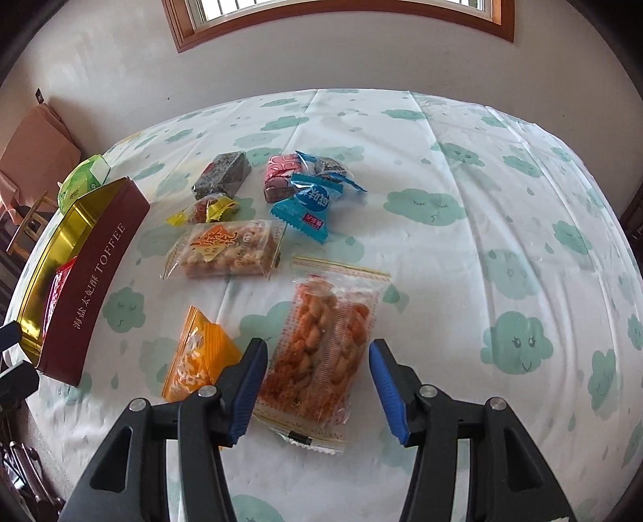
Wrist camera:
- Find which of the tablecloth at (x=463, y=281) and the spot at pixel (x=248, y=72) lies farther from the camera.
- The spot at pixel (x=248, y=72).
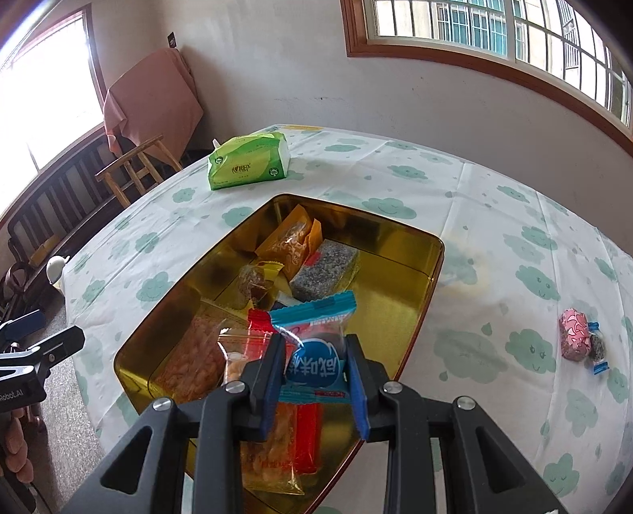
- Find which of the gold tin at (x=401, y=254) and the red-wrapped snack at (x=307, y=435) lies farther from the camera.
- The gold tin.
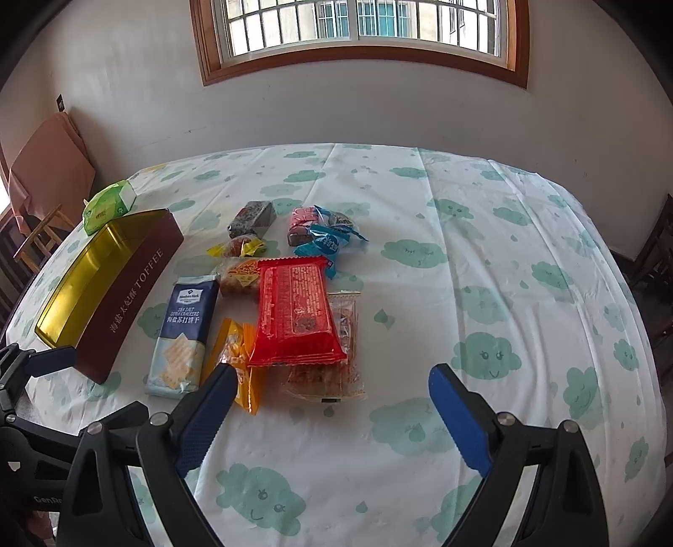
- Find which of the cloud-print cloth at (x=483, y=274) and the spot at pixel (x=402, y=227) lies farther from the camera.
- The spot at pixel (x=402, y=227).
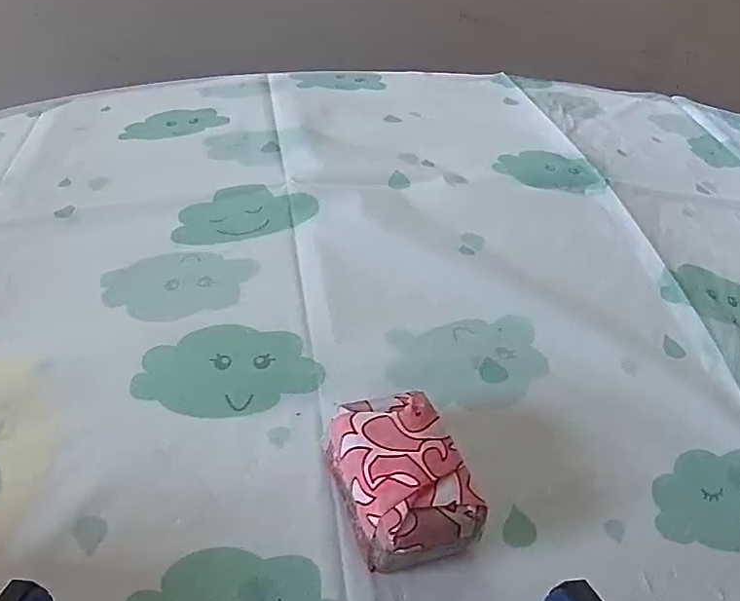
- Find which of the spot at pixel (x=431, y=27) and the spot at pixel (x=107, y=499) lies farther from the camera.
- The spot at pixel (x=431, y=27).
